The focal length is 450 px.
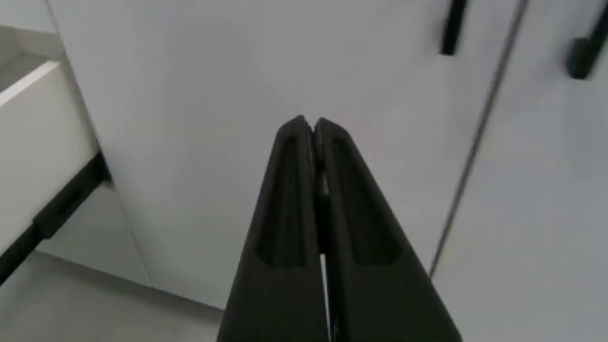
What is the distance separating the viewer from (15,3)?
1.306 feet

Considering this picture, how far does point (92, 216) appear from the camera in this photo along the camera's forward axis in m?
0.617

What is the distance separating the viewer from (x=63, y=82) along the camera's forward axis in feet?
1.483

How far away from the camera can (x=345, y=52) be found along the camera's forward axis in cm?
34.0

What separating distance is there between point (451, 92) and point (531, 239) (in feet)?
0.576

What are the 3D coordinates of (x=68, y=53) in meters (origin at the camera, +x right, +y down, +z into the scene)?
(-0.238, -0.118, 0.420)

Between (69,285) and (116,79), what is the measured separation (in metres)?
0.491

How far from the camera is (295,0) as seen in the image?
1.054 ft

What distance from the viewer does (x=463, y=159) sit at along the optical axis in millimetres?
380

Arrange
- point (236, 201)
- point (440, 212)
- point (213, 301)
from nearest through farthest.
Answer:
point (440, 212)
point (236, 201)
point (213, 301)

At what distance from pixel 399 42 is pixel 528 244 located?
0.237m

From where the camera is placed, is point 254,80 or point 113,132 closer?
point 254,80

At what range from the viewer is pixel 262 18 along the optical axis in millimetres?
338

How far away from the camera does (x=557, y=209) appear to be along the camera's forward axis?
1.279 feet

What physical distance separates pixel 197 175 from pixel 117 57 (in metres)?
0.153

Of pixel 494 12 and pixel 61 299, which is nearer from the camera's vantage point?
pixel 494 12

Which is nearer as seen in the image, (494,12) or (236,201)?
(494,12)

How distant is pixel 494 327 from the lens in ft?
1.704

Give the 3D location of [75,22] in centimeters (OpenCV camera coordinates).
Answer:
(-21.6, -14.0, 39.1)

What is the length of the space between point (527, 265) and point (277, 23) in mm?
331

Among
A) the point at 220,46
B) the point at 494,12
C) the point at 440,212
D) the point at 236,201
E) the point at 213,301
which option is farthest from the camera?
the point at 213,301

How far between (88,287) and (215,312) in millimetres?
231

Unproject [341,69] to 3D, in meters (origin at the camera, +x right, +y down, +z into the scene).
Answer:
(0.029, -0.081, 0.351)
